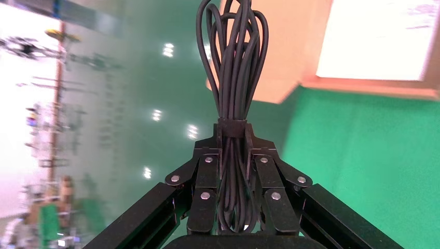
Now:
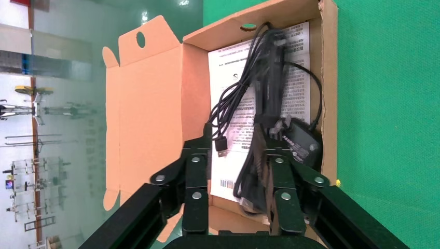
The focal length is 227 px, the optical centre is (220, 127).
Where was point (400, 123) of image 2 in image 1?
out of view
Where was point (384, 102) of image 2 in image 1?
out of view
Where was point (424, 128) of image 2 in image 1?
out of view
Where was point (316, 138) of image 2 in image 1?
out of view
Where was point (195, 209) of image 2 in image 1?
on the gripper
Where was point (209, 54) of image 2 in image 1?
out of view
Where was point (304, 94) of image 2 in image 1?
out of view
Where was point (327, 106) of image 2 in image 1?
out of view
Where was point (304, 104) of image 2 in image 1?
out of view
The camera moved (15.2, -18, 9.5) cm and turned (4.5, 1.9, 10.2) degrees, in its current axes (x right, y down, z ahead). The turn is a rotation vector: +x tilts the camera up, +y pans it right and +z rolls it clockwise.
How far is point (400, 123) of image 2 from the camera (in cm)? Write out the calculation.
Match in image 1: out of view, so can't triangulate
Depth by eye ≈ 17.0 cm
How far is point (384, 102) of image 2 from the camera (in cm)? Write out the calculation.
Match in image 1: out of view, so can't triangulate
Depth by eye ≈ 17.6 cm
